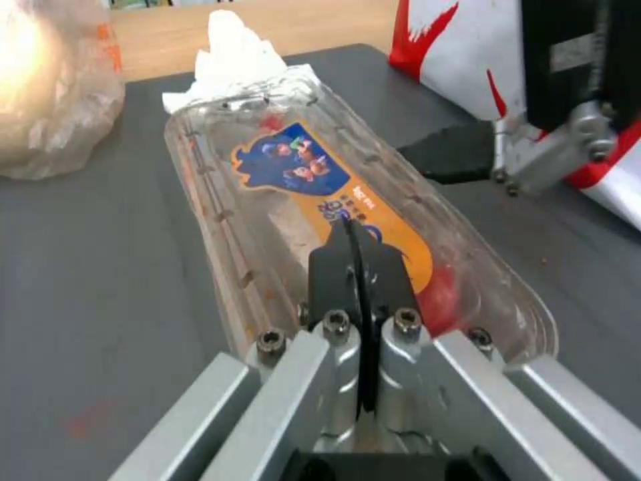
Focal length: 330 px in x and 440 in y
Prompt: I want to know how far point (109, 122) is from point (307, 28). Measure in centimetres. Round it. Answer in a sentence.
Response: Measured point to point, point (109, 122) and point (307, 28) are 34 cm apart.

Prompt: is point (26, 57) further away than 40 cm from cam
Response: Nope

Prompt: Point (150, 415) vs point (162, 318), which is nearer the lens? Answer in a sentence.
Response: Comparing how far point (150, 415) and point (162, 318) are from the camera, the nearer is point (150, 415).

Prompt: quick check: point (307, 28) or point (609, 61) closer to cam? Answer in a sentence.
Response: Checking point (307, 28) against point (609, 61), the one with less depth is point (609, 61).

